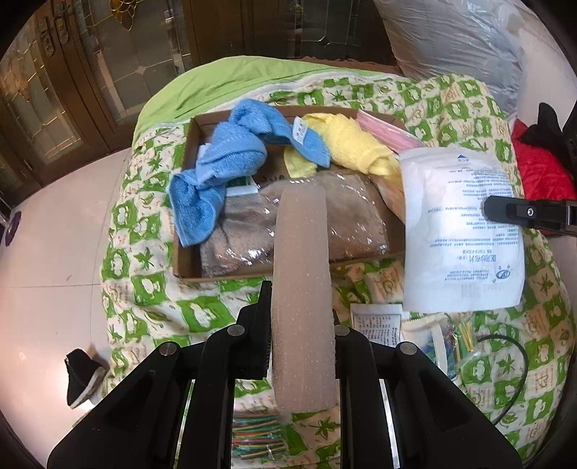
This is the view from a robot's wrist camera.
* **real distance the surface at 110,231 to the surface at 185,321:** 179 millimetres
* **the surface at 185,321 range from camera:** 178 millimetres
* **sensor-to-surface at 415,284 distance:** 136 millimetres
* **direct distance the surface at 346,215–the surface at 415,284:** 98 millimetres
* **distance from camera to the surface at 110,231:** 234 millimetres
